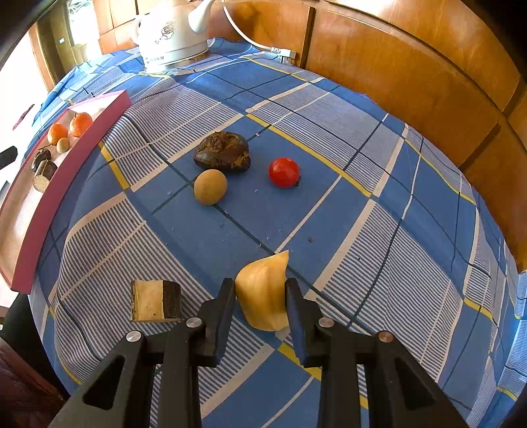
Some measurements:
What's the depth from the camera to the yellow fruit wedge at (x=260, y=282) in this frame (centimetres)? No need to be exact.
Close to 11 centimeters.
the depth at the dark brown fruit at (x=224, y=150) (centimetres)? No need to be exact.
16 centimeters.
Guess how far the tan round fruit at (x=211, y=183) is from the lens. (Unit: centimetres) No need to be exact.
Somewhere near 15 centimeters.
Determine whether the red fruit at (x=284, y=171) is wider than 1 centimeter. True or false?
true
